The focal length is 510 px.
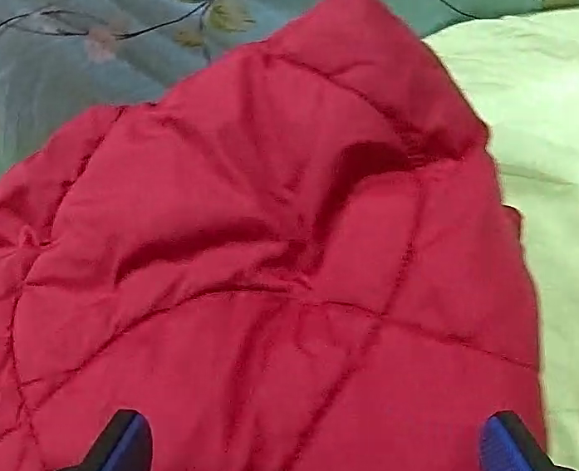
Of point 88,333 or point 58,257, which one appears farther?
point 58,257

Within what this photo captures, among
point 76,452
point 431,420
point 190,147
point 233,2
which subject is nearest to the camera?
point 431,420

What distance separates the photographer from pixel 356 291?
0.166 m

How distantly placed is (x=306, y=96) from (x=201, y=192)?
0.186ft

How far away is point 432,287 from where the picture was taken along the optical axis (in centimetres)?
15.8

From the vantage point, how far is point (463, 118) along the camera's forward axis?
195 millimetres

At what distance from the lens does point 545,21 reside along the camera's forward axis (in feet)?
0.983

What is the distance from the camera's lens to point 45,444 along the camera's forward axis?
0.165 meters

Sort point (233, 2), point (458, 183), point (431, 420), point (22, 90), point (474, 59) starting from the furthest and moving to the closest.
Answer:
point (22, 90)
point (233, 2)
point (474, 59)
point (458, 183)
point (431, 420)

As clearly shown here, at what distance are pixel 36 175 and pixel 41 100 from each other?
0.614 feet

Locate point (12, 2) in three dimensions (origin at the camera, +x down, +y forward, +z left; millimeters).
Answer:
(-193, 340, 225)

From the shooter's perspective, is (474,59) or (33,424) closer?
(33,424)

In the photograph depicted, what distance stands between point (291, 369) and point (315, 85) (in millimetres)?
114

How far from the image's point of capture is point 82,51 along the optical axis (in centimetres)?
37.4

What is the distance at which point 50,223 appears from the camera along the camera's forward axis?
243 mm

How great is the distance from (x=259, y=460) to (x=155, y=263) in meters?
0.091

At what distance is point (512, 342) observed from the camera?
0.141 m

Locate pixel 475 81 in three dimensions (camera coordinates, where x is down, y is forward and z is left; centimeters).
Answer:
(-9.8, 29.7, -11.5)

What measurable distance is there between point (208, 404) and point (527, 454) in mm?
97

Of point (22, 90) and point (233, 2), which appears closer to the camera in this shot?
point (233, 2)

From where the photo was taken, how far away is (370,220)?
0.182m

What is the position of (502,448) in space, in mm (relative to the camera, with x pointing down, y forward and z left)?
(46, 97, -46)

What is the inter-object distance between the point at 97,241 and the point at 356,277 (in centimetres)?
11.2
